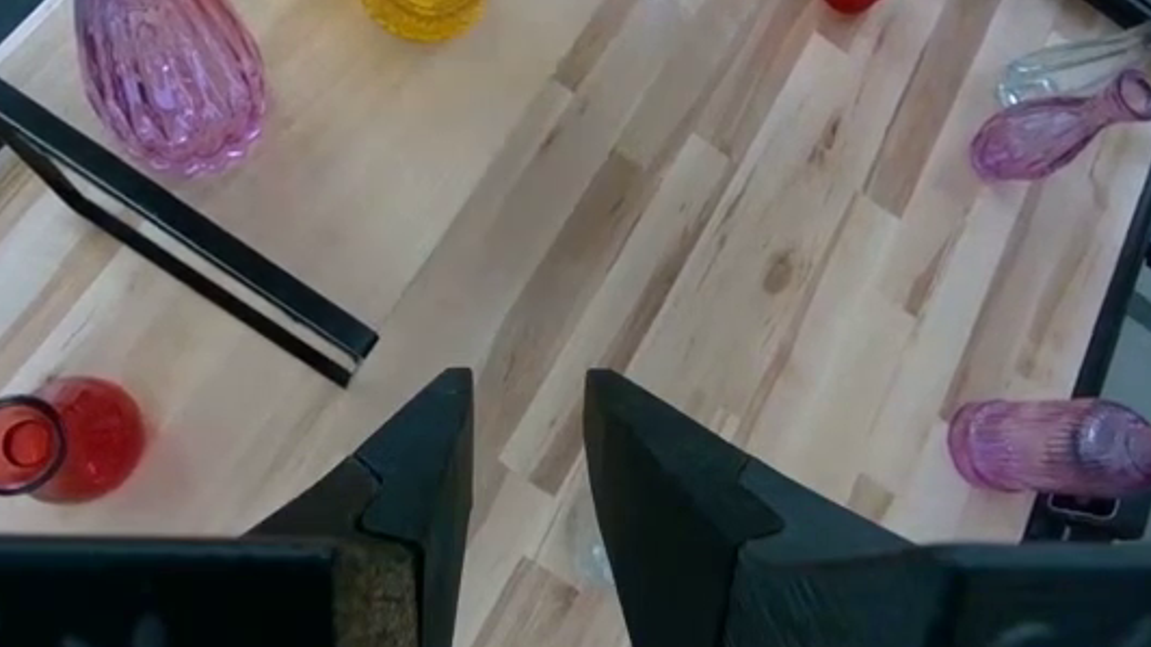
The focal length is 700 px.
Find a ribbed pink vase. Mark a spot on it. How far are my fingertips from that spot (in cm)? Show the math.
Where the fingertips would meet: pixel (538, 401), depth: about 11.0 cm
Ribbed pink vase: pixel (1067, 446), depth: about 43.4 cm
Ahead = object depth - fingertip depth = 43.4 - 11.0 = 32.4 cm
Right of the fingertips: about 36.2 cm
Down from the fingertips: about 8.6 cm
Total distance = sqrt(ahead^2 + right^2 + down^2) = sqrt(32.4^2 + 36.2^2 + 8.6^2) = 49.3 cm
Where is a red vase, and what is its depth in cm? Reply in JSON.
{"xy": [53, 442], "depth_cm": 31.3}
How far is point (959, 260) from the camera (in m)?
0.545
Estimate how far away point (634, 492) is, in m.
0.083
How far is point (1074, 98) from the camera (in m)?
0.500
